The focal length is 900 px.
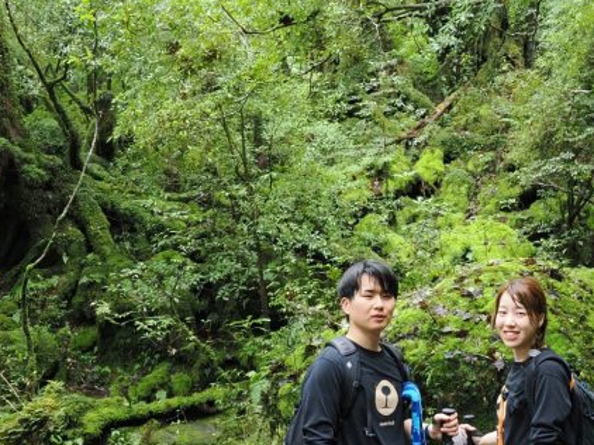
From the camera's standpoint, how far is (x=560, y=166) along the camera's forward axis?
11.3 meters

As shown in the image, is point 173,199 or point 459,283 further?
point 173,199

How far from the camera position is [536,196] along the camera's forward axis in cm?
1301

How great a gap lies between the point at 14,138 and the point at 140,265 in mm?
3923

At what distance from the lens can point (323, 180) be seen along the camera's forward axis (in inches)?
402

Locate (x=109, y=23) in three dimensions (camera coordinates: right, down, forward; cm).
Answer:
(-219, -238, 1101)

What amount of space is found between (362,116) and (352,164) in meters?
2.07

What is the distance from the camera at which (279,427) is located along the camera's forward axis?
21.0 ft

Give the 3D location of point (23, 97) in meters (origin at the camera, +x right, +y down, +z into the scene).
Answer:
(-4.56, -2.16, 16.15)

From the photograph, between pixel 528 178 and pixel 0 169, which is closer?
pixel 528 178

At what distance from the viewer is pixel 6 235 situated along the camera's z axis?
14310 mm

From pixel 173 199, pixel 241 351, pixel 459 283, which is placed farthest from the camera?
pixel 173 199

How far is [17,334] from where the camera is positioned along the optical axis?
1176 cm

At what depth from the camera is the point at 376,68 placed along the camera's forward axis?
1306 centimetres

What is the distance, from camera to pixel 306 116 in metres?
10.3

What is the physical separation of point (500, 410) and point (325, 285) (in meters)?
6.31

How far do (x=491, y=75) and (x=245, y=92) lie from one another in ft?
18.5

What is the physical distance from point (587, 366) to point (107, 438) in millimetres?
5048

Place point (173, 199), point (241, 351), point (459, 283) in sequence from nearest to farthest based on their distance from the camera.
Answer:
1. point (459, 283)
2. point (241, 351)
3. point (173, 199)

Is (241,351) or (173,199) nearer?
(241,351)

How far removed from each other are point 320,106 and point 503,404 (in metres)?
7.59

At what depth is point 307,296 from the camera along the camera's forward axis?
9469mm

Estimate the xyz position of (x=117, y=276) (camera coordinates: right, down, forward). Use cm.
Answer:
(-205, 61, 1121)
